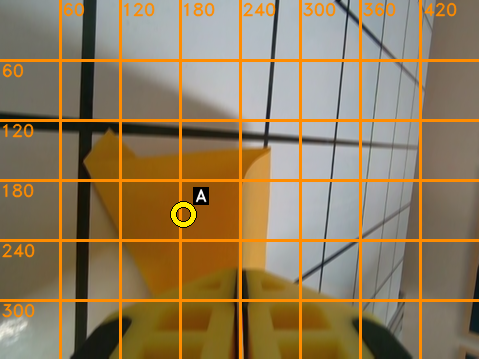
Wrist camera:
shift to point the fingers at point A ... 1.9 cm to the left and 1.3 cm up.
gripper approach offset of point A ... 1.7 cm.
